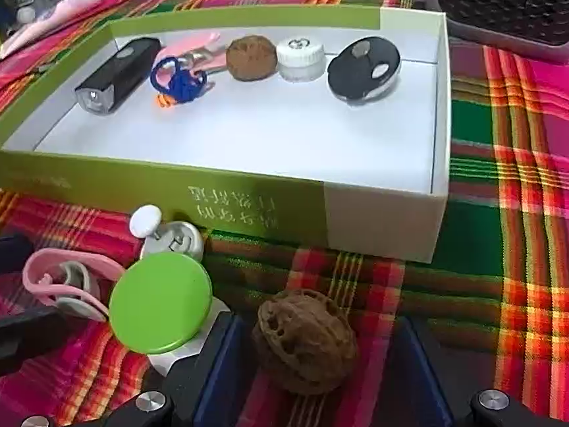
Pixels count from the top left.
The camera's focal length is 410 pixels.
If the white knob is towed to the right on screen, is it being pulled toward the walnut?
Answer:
yes
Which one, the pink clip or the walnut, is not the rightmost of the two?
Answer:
the pink clip
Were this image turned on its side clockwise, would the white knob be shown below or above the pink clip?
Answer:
below
